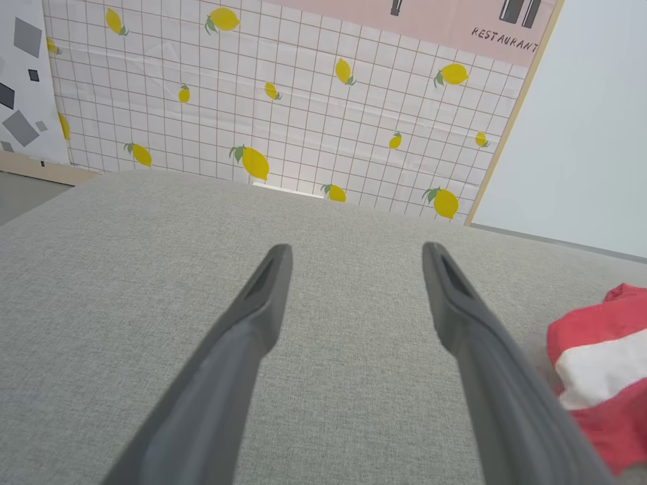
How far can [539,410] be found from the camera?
55 millimetres

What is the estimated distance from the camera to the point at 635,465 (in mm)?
205

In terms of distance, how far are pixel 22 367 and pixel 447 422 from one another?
26.9 centimetres

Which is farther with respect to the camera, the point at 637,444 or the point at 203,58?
the point at 203,58

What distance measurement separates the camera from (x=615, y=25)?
0.82 metres

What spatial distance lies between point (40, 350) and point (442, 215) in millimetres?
945

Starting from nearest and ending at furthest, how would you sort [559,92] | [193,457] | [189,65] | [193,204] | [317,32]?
1. [193,457]
2. [193,204]
3. [317,32]
4. [189,65]
5. [559,92]

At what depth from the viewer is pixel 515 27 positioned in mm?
725

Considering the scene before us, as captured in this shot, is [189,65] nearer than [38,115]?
Yes

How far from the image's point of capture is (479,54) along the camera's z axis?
762 mm

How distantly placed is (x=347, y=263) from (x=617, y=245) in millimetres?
1402

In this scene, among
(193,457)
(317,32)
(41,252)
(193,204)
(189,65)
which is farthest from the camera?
(189,65)

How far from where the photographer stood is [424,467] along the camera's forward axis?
0.19 metres

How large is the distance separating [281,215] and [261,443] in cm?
26.3

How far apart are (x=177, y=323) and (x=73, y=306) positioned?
7.8 cm

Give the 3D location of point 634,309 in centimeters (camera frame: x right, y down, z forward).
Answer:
(23.9, 5.2, 23.3)

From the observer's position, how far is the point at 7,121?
0.95m

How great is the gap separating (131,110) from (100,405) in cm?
93.9

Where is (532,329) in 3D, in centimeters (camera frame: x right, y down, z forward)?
(19.5, 8.1, 29.5)

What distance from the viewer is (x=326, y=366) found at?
23.4cm

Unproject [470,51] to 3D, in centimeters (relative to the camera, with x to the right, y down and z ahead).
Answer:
(36.1, -47.1, 76.1)

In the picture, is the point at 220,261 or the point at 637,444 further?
the point at 220,261

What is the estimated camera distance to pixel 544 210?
44.48 inches
